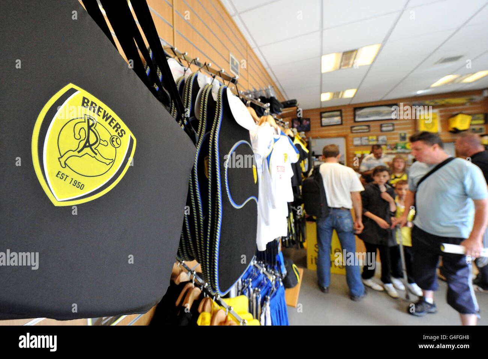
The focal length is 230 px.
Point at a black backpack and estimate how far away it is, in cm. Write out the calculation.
Position in the image: (315, 195)
Endpoints: (314, 168), (318, 217)
Apparent size = √((318 - 314)² + (217 - 168)²) = 49 px
Actual size ≈ 53.7 cm
Distance = focal length × actual size / apparent size = 230 × 53.7 / 49 = 252.1 cm
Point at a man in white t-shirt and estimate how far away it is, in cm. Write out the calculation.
Position in the image: (340, 220)
Endpoints: (336, 144), (353, 300)
Apparent size = √((353 - 336)² + (300 - 144)²) = 157 px
Actual size ≈ 166.3 cm
Distance = focal length × actual size / apparent size = 230 × 166.3 / 157 = 243.6 cm
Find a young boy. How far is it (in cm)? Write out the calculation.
Position in the image: (378, 228)
Endpoints: (378, 166), (379, 289)
Apparent size = √((379 - 378)² + (289 - 166)²) = 123 px
Actual size ≈ 134.7 cm
Distance = focal length × actual size / apparent size = 230 × 134.7 / 123 = 251.9 cm
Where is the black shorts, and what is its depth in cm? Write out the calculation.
Position in the image: (449, 270)
Endpoints: (411, 229), (476, 313)
Apparent size = √((476 - 411)² + (313 - 229)²) = 106 px
Actual size ≈ 83.7 cm
Distance = focal length × actual size / apparent size = 230 × 83.7 / 106 = 181.6 cm
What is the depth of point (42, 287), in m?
0.589
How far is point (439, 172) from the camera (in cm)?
181.2
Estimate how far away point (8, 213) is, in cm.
57.1
